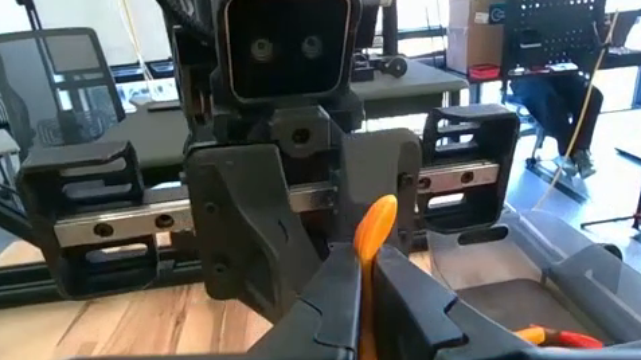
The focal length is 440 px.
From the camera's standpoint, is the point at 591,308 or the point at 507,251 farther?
the point at 507,251

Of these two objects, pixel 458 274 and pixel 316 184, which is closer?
pixel 316 184

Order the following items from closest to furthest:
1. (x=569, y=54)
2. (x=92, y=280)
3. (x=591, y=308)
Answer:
(x=92, y=280), (x=591, y=308), (x=569, y=54)

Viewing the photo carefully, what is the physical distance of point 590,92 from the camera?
7.638 ft

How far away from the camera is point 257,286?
15.0cm

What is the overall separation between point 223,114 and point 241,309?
1.178 ft

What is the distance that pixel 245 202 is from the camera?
13.6cm

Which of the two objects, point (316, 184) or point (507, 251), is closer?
point (316, 184)

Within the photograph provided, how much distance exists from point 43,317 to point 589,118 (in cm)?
285.6

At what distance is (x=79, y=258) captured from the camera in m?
0.158

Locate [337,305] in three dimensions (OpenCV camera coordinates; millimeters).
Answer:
(3, 21, 71)

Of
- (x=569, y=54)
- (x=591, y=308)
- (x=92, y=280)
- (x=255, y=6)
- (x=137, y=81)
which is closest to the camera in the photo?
(x=255, y=6)

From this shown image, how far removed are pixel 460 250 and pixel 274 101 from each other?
411mm

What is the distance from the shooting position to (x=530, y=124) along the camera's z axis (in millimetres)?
3062

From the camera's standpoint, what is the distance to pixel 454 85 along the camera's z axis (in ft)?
2.737

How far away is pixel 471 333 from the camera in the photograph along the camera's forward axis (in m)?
0.062

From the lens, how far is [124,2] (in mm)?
2432

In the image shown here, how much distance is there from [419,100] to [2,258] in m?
0.731

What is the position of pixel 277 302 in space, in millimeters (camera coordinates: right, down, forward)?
(-13, 36, 129)

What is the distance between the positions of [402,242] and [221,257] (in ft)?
0.222

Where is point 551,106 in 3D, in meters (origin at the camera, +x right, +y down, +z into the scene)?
(1.321, -0.418, 2.459)

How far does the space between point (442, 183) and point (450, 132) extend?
0.021m

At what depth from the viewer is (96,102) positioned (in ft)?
6.884
